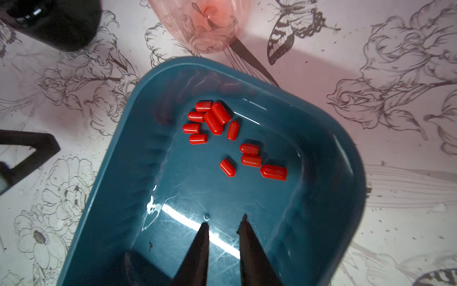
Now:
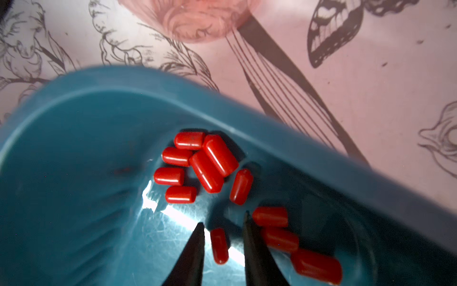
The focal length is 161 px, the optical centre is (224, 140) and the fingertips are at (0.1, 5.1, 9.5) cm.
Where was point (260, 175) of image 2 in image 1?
[243, 124]
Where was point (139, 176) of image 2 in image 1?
[173, 128]
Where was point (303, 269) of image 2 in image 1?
[266, 174]
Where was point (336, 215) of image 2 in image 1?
[287, 144]
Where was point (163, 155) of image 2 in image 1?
[188, 115]
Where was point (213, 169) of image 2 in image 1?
[217, 120]
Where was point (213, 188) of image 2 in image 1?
[217, 131]
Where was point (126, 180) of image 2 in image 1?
[167, 130]
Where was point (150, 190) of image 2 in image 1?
[179, 138]
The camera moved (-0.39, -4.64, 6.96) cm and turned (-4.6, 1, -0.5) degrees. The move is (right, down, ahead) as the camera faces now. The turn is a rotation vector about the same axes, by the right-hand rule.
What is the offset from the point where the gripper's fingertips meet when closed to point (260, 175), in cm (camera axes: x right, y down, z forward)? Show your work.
Match in image 1: (243, 124)
Lens distortion: small
With the camera's turn undone = (243, 124) rotated by (4.6, -1, 0.5) degrees = (241, 111)
Disparity in y = 111 - 175 = -64 px
Pixels from centre = 111 - 140 = -29 px
Depth = (focal length * move down - pixels from centre * move ahead) / disparity = (161 * (-4.64) - (-29) * 6.96) / (-64) = (-747.04 - (-201.84)) / (-64) = -545.2 / (-64) = 8.5 cm
Right of the camera ≈ 1.9 cm
Down from the camera ≈ 1.7 cm
From the fingertips = (right, down, depth) - fingertips = (1.9, 1.7, 8.5) - (0.1, 5.1, 9.5) = (1.8, -3.4, -1.0) cm
Between the fingers? no
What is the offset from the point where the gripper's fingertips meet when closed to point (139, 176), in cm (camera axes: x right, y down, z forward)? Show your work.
Match in image 1: (173, 128)
Lens distortion: small
With the camera's turn undone = (173, 128) rotated by (4.6, -1, 0.5) degrees = (170, 114)
Disparity in y = 114 - 176 = -62 px
Pixels from centre = 114 - 140 = -26 px
Depth = (focal length * move down - pixels from centre * move ahead) / disparity = (161 * (-4.64) - (-26) * 6.96) / (-62) = (-747.04 - (-180.96)) / (-62) = -566.08 / (-62) = 9.1 cm
Right of the camera ≈ -4.9 cm
Down from the camera ≈ 1.9 cm
From the fingertips = (right, down, depth) - fingertips = (-4.9, 1.9, 9.1) - (0.1, 5.1, 9.5) = (-5.0, -3.2, -0.4) cm
Between the fingers? no
